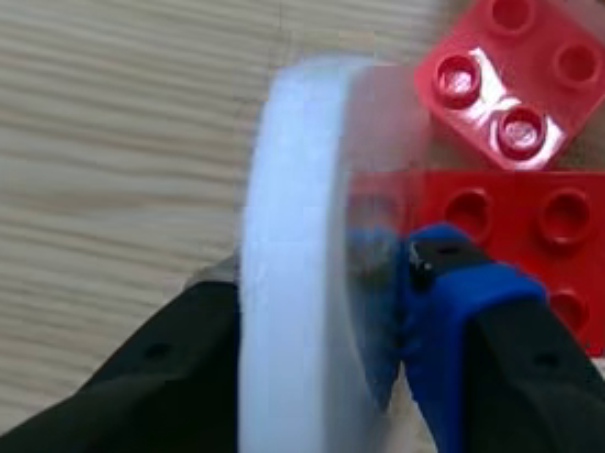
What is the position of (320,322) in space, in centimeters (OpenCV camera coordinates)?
(0.2, 0.9, 8.0)

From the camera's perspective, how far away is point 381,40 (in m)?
0.197

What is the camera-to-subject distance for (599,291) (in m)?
0.141

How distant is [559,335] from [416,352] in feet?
0.084

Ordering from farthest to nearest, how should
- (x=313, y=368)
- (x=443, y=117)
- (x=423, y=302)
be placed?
(x=443, y=117)
(x=423, y=302)
(x=313, y=368)

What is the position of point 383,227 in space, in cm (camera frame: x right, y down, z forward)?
(1.0, 0.0, 10.5)

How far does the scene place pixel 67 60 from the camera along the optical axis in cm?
20.9

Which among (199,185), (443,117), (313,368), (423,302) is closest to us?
(313,368)

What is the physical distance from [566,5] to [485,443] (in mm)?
97

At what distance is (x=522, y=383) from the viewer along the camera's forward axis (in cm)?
8.2

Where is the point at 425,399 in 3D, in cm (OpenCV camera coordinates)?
(1.6, 2.3, 11.1)

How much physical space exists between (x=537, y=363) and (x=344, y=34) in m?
0.126

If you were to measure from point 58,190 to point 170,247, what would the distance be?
29 mm

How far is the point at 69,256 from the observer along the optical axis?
7.97 inches

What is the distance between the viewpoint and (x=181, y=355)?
0.306ft

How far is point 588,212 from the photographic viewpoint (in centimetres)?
13.9

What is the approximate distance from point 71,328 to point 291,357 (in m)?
0.131

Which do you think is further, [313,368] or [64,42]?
[64,42]

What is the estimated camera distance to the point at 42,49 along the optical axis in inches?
8.28

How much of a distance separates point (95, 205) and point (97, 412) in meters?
0.126

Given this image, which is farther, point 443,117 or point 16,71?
point 16,71

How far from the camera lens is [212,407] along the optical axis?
9.5 centimetres

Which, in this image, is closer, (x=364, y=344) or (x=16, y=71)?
(x=364, y=344)
